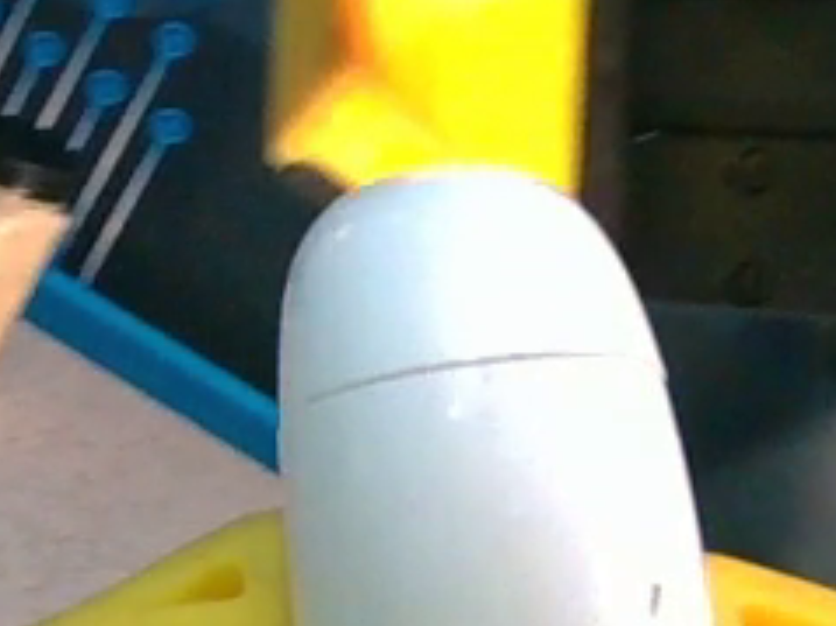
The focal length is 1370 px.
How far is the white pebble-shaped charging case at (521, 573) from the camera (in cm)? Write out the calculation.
True size ≈ 1.9 cm
Opposite edges: (295, 599), (702, 554)
Size in pixels = √((702 - 295)² + (599 - 554)²) = 409 px
Distance from the camera = focal length × true size / size in pixels = 1370 × 1.9 / 409 = 6.4 cm
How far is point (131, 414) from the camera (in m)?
0.594
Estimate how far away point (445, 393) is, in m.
0.063
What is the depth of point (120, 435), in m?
0.576
